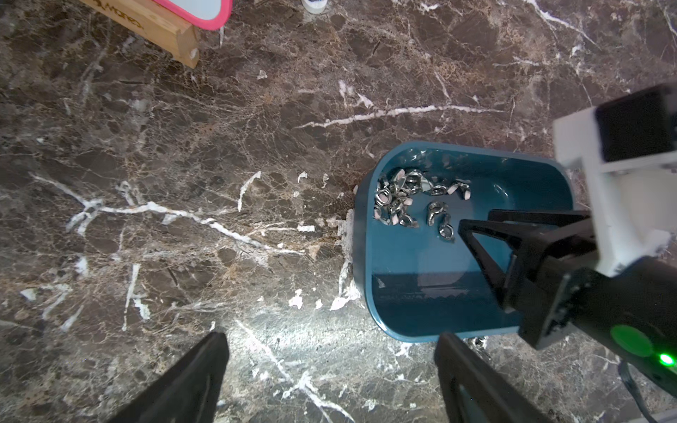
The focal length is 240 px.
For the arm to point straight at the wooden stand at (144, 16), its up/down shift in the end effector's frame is 5.0 inches up.
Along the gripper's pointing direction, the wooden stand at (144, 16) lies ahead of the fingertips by 5.3 inches.
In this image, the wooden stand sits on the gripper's left.
